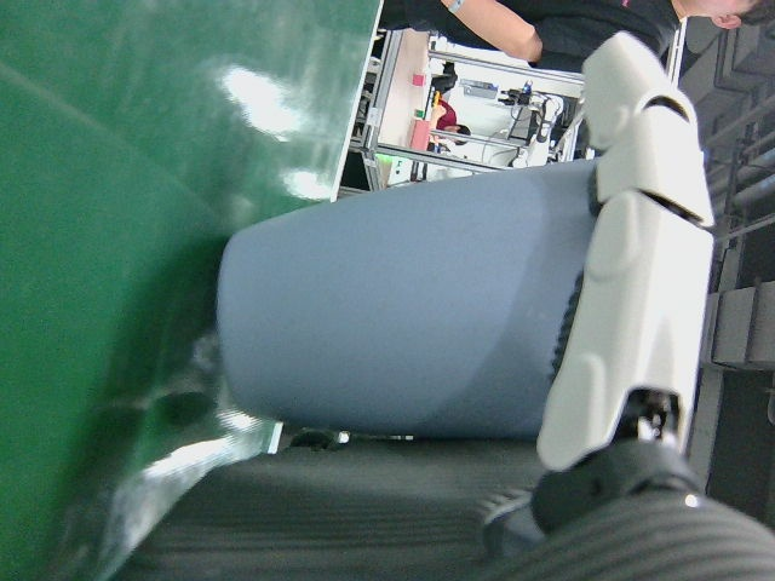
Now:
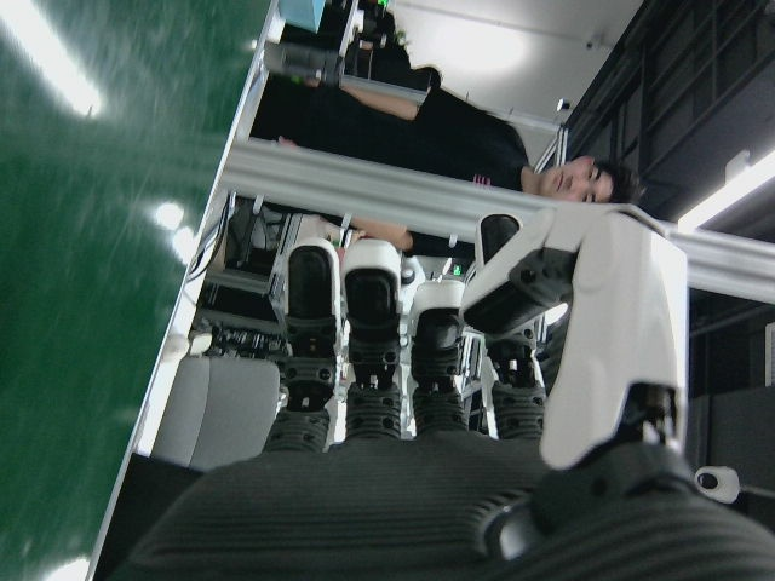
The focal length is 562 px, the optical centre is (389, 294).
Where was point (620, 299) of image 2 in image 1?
moved
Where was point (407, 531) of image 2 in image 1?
on the gripper
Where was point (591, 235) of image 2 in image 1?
moved
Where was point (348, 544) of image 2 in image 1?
on the gripper
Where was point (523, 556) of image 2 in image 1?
on the gripper
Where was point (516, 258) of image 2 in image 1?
moved
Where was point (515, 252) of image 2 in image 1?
moved
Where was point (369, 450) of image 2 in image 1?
on the gripper
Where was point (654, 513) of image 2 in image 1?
on the gripper
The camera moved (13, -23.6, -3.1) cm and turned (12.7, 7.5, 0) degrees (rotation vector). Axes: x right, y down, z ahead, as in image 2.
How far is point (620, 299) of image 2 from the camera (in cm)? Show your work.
Same point in image 1: it moved, so can't triangulate
Estimated depth ≈ 9.2 cm
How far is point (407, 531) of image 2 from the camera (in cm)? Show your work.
Same point in image 1: it moves with the camera, so can't triangulate
Estimated depth ≈ 8.2 cm
